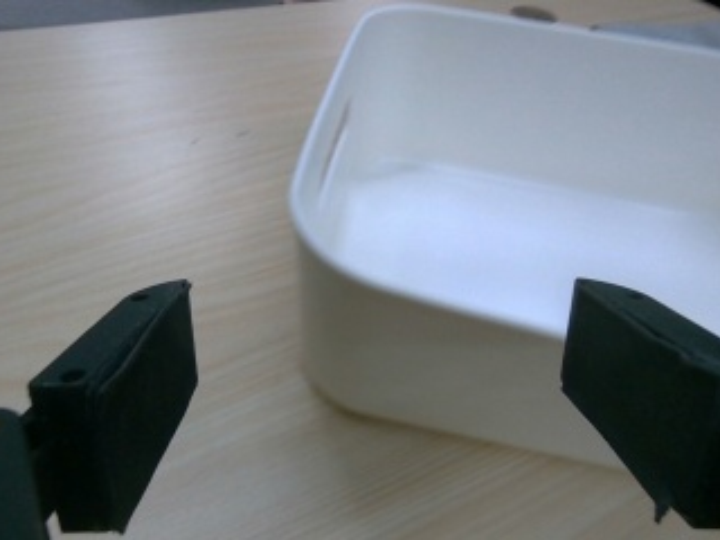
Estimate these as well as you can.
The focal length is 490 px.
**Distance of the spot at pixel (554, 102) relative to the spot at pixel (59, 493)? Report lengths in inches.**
about 12.0 in

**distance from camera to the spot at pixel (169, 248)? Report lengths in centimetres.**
about 25.5 cm

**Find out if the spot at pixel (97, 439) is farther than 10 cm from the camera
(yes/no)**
no

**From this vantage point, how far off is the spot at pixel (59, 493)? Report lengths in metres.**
about 0.066 m

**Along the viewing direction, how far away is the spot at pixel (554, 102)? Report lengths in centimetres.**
about 29.3 cm

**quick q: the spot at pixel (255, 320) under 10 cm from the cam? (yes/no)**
no

